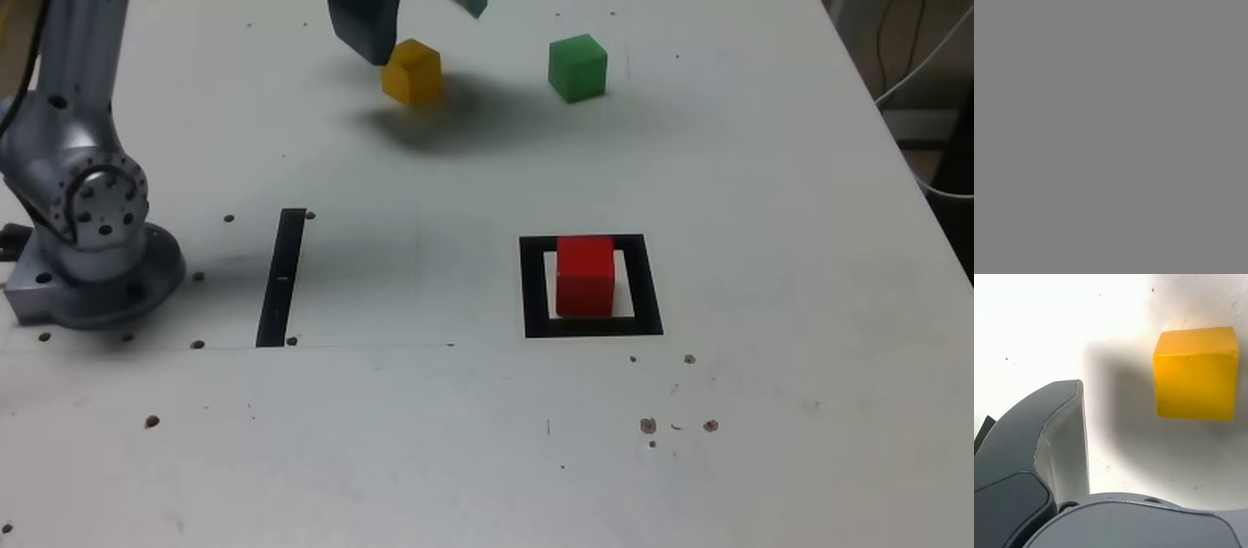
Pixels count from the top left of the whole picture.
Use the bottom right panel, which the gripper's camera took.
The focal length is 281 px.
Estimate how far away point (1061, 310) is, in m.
0.194
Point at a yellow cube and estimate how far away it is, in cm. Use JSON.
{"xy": [1195, 371], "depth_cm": 14.3}
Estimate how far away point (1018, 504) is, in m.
0.068
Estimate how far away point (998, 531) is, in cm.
6.3
